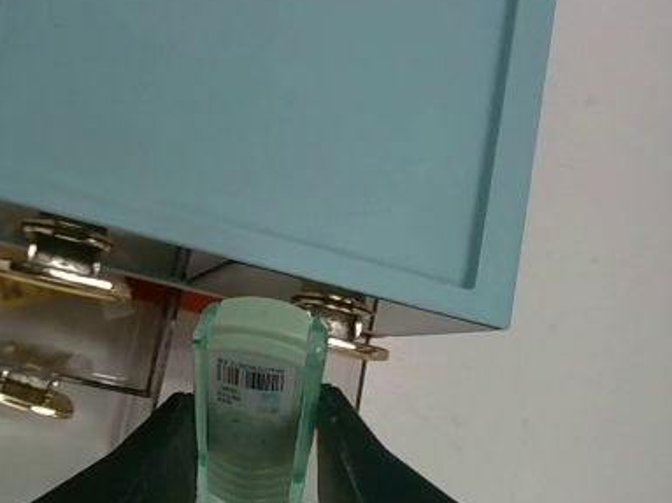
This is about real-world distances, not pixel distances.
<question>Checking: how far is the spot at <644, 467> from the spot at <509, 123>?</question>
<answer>About 28.4 centimetres apart.</answer>
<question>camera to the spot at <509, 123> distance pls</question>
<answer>About 20.8 centimetres from the camera.</answer>
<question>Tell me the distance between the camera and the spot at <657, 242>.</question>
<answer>The depth is 43.0 centimetres.</answer>
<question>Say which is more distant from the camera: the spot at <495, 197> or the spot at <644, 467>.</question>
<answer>Looks like the spot at <644, 467>.</answer>
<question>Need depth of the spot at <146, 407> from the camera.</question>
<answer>29.6 centimetres, roughly.</answer>
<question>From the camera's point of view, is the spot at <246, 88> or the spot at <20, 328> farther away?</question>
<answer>It would be the spot at <20, 328>.</answer>
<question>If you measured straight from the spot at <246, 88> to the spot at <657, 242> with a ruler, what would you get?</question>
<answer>About 33.2 centimetres, straight-line.</answer>
